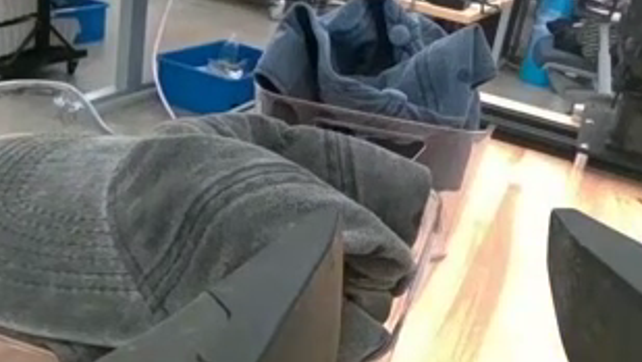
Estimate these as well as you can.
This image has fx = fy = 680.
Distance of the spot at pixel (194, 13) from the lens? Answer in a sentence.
The spot at pixel (194, 13) lies at roughly 4.180 meters from the camera.
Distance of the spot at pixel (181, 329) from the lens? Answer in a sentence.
The spot at pixel (181, 329) lies at roughly 0.070 meters from the camera.
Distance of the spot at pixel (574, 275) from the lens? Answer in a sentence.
The spot at pixel (574, 275) lies at roughly 0.091 meters from the camera.
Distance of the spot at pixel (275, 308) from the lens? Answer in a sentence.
The spot at pixel (275, 308) lies at roughly 0.074 meters from the camera.
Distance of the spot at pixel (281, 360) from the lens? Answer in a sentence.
The spot at pixel (281, 360) lies at roughly 0.071 meters from the camera.
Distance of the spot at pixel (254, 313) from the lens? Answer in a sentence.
The spot at pixel (254, 313) lies at roughly 0.074 meters from the camera.
